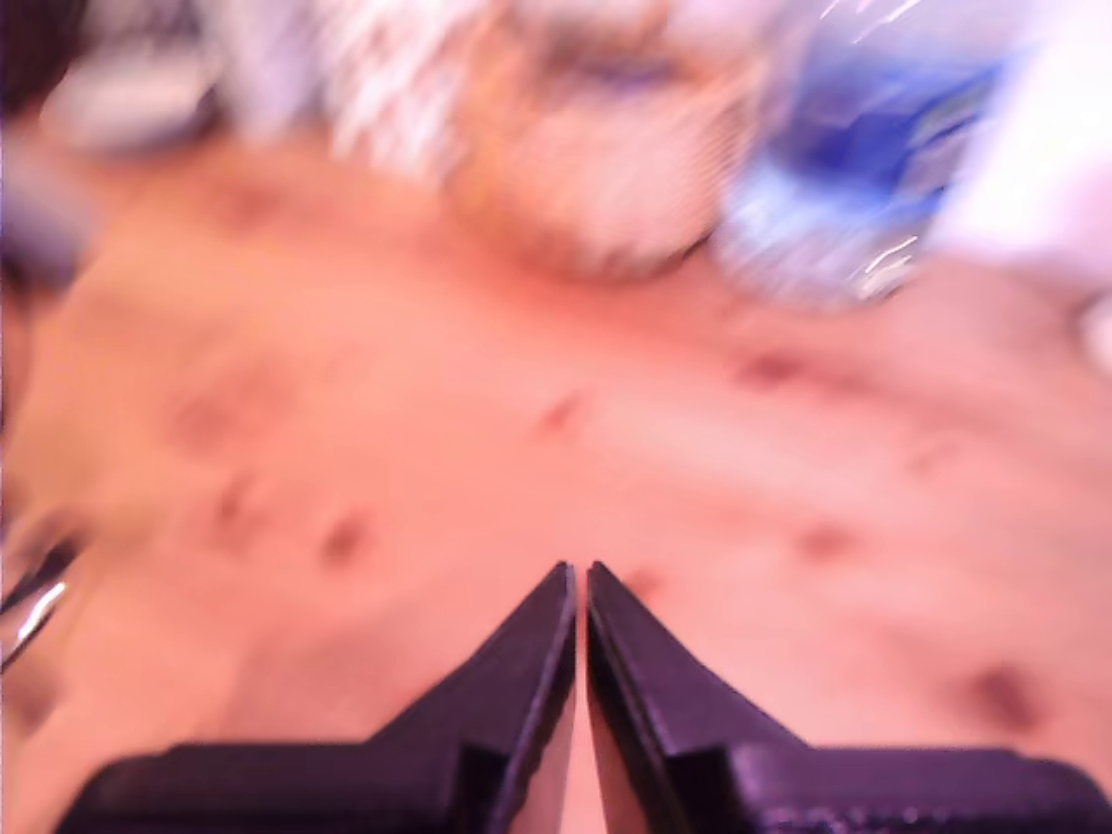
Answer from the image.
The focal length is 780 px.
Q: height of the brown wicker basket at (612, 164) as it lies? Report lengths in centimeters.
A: approximately 13.2 cm
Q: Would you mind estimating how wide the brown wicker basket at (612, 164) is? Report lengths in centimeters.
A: approximately 19.5 cm
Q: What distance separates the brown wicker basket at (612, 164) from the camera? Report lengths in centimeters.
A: approximately 51.0 cm
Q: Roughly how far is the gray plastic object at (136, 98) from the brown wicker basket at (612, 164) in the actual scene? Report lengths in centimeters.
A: approximately 46.2 cm
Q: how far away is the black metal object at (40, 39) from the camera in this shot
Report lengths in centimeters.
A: approximately 71.0 cm
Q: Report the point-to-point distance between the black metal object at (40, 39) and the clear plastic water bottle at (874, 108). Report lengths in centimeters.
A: approximately 72.3 cm
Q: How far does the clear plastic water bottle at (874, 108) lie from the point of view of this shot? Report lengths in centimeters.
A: approximately 46.0 cm
